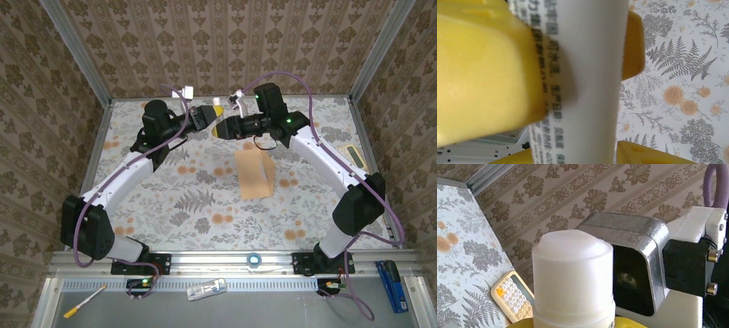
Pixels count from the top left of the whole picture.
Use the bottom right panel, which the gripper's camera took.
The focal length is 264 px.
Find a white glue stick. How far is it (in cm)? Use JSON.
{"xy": [573, 297], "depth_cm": 6.9}
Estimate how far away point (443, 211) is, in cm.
62.9
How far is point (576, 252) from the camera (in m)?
0.07
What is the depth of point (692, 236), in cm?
11.1
